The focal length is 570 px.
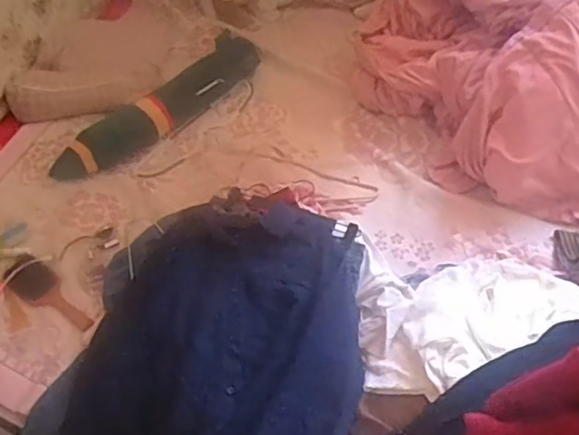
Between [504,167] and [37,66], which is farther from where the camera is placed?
[37,66]

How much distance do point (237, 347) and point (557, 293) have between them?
574 millimetres

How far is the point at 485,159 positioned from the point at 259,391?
642mm

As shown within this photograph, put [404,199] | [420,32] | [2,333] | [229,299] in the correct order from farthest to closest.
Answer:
[420,32] → [404,199] → [2,333] → [229,299]

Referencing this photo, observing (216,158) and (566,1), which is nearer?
(566,1)

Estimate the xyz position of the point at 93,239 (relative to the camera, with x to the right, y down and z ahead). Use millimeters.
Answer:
(-415, 47, 1189)

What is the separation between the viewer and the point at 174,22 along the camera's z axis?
1.567 m

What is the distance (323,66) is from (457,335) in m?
0.802

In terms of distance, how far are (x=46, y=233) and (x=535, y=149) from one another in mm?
1009

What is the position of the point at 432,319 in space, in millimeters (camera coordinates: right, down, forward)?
(240, 172, 980)

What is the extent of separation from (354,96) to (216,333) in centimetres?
73.7

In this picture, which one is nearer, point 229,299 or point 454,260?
point 229,299

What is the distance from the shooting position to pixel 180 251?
1043 millimetres

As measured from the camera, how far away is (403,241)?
1.177m

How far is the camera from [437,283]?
105.3 centimetres

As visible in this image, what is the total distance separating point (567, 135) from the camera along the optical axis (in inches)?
43.88

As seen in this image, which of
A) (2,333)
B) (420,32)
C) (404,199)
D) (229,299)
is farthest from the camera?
(420,32)

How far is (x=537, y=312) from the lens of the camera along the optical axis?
101.2cm

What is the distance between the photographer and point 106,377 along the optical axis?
96.7cm

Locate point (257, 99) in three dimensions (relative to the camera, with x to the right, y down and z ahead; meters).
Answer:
(-0.082, -0.297, 1.437)

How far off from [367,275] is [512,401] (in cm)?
72.0

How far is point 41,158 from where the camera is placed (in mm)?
1309

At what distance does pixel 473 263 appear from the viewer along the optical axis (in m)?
1.094
